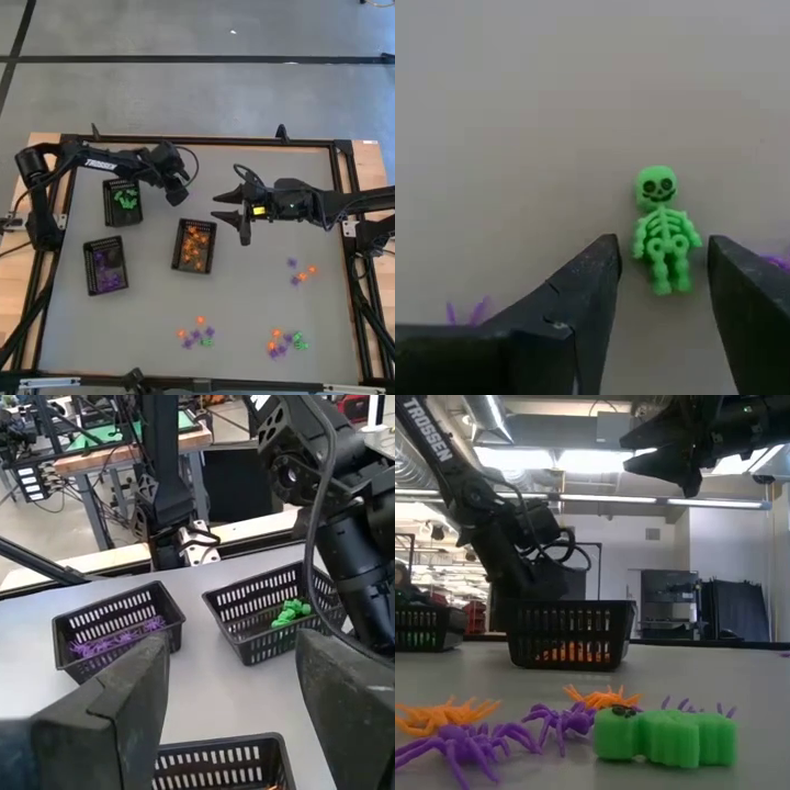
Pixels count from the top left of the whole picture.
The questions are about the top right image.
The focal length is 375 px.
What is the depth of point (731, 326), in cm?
8.4
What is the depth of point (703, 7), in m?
0.117
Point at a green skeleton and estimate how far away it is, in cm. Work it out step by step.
Location: (661, 229)
Endpoints: (662, 295), (671, 169)
Apparent span = sqrt((671 - 662)^2 + (295 - 169)^2) = 126 px
Actual span ≈ 3.5 cm
Depth = focal length * actual span / apparent span = 375 * 3.5 / 126 = 10.4 cm
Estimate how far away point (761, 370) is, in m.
0.070
